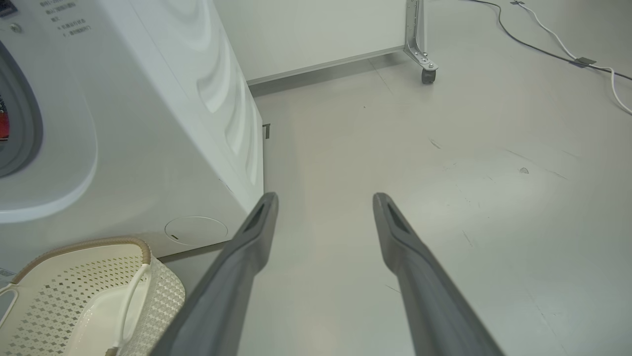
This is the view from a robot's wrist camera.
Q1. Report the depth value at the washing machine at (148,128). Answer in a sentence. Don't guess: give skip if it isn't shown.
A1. The washing machine at (148,128) appears at a camera distance of 0.299 m.

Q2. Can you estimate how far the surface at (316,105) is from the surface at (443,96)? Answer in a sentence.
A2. Measured in 3D, the distance from the surface at (443,96) to the surface at (316,105) is 0.409 m.

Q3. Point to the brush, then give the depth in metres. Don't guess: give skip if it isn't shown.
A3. skip

